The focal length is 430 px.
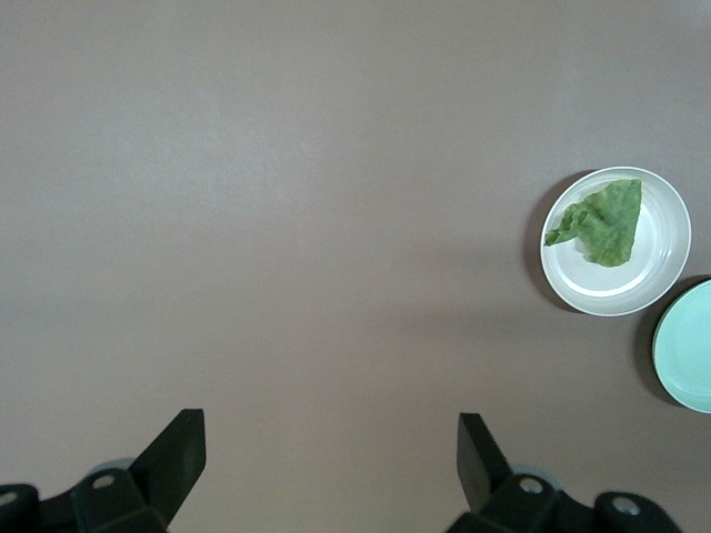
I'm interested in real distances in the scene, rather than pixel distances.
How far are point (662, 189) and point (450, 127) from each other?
0.287 meters

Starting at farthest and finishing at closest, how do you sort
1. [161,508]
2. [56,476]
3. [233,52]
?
[56,476] → [233,52] → [161,508]

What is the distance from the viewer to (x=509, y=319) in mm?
604

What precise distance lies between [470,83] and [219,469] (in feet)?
2.132

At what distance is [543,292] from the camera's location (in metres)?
0.598

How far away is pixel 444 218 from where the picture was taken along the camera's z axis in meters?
0.581

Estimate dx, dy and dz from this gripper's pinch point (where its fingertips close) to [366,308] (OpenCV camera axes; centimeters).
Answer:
(2.0, -1.1, 43.7)

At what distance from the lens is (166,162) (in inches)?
22.41

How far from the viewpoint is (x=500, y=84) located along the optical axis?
1.820ft

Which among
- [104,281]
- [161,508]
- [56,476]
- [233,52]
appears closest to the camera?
[161,508]

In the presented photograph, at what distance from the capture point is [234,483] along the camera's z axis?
643mm

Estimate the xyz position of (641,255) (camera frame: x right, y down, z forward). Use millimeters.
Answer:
(383, -21, 579)

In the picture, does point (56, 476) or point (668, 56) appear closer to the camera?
point (668, 56)

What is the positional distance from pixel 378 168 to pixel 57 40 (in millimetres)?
440

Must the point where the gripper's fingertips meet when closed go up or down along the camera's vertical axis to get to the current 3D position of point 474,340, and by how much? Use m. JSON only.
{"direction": "down", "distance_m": 0.036}

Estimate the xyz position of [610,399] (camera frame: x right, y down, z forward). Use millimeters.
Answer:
(367, 187, 623)

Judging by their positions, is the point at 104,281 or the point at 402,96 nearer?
the point at 402,96

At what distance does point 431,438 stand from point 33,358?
58.6 centimetres

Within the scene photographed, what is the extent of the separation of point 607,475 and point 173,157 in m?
0.775

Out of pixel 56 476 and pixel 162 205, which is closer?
pixel 162 205

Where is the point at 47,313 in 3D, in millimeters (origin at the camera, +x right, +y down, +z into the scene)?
(-440, 60, 601)

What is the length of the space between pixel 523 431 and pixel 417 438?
0.158 meters

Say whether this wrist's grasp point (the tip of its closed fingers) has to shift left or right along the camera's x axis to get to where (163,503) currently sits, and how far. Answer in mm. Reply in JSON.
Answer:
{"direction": "left", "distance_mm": 45}

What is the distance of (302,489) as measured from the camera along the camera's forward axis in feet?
2.115

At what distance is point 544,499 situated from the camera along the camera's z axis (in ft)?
0.325

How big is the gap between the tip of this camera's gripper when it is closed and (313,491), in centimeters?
55.5

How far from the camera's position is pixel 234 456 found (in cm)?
63.6
